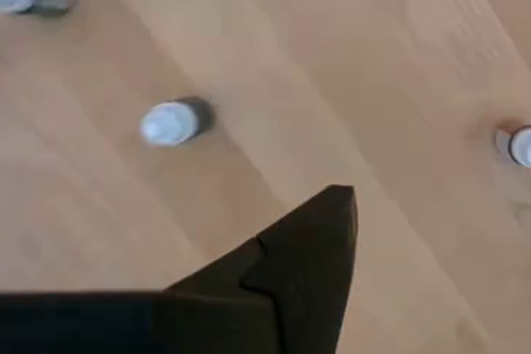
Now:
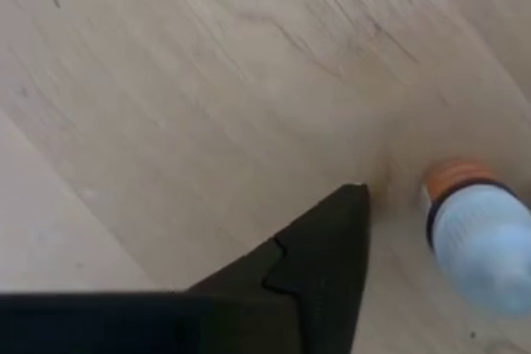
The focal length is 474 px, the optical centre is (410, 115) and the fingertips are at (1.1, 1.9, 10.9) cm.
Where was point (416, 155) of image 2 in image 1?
[496, 117]
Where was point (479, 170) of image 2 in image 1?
[525, 124]
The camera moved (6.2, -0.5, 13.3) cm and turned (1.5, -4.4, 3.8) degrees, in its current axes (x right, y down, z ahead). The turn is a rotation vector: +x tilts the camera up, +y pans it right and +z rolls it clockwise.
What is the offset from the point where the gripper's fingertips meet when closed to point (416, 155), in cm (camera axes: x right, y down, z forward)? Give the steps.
Same point in image 1: (496, 117)
Lens distortion: small
Without the rotation = (496, 117) rotated by (-1.5, 4.4, -3.8) degrees = (535, 123)
Shift in x = 535 - 416 = 119 px
Pixels from centre = 535 - 410 = 125 px
Depth = (focal length * move right - pixels from centre * move ahead) / shift = (474 * 6.2 - 125 * 13.3) / 119 = (2938.8 - 1662.5) / 119 = 1276.3 / 119 = 10.7 cm
Right of the camera = (x - centre x) * depth / focal length = (416 - 410) * 10.7 / 474 = 0.1 cm
Down from the camera = (y - centre y) * depth / focal length = (155 - 115) * 10.7 / 474 = 0.9 cm
Offset = (right, down, depth) - fingertips = (0.1, 0.9, 10.7) - (1.1, 1.9, 10.9) = (-1.0, -1.0, -0.2) cm
Would closing now pinch that exact spot? yes
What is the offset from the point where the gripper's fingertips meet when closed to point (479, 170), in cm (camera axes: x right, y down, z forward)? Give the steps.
Same point in image 1: (525, 124)
Lens distortion: small
Without the rotation = (525, 124) rotated by (-1.5, 4.4, -3.8) degrees = (565, 128)
Shift in x = 565 - 479 = 86 px
Pixels from centre = 565 - 410 = 155 px
Depth = (focal length * move right - pixels from centre * move ahead) / shift = (474 * 6.2 - 155 * 13.3) / 86 = (2938.8 - 2061.5) / 86 = 877.3 / 86 = 10.2 cm
Right of the camera = (x - centre x) * depth / focal length = (479 - 410) * 10.2 / 474 = 1.5 cm
Down from the camera = (y - centre y) * depth / focal length = (170 - 115) * 10.2 / 474 = 1.2 cm
Offset = (right, down, depth) - fingertips = (1.5, 1.2, 10.2) - (1.1, 1.9, 10.9) = (0.4, -0.7, -0.7) cm
Would closing now pinch that exact spot? yes
